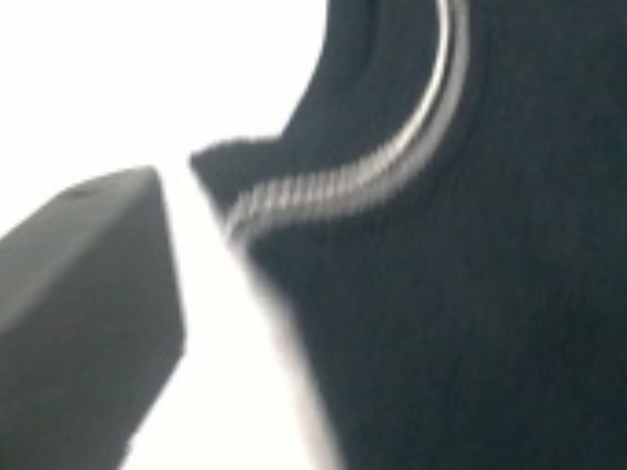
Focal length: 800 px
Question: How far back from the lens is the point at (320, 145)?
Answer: 17.7 centimetres.

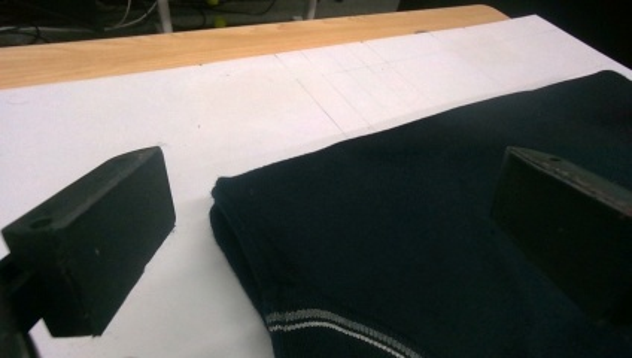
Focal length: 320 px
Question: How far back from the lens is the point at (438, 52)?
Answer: 41.8 centimetres.

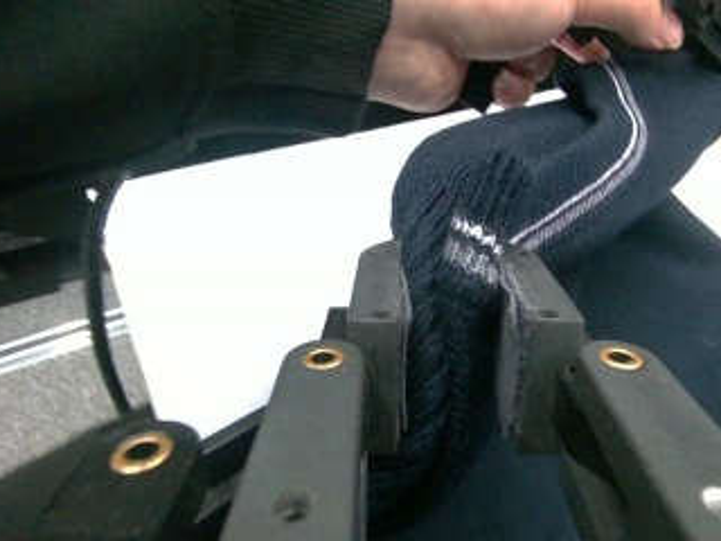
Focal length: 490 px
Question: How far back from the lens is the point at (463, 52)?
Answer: 17.9 centimetres.

